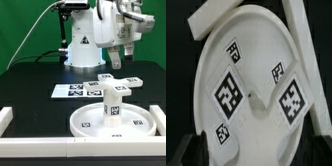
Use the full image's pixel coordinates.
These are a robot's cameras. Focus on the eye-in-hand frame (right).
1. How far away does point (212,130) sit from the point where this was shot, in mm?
About 229 millimetres.
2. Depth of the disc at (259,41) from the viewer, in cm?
About 21.9 centimetres.
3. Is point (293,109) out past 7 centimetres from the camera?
Yep.
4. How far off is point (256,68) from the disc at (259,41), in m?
About 0.029 metres.
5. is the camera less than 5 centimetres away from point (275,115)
Nope.
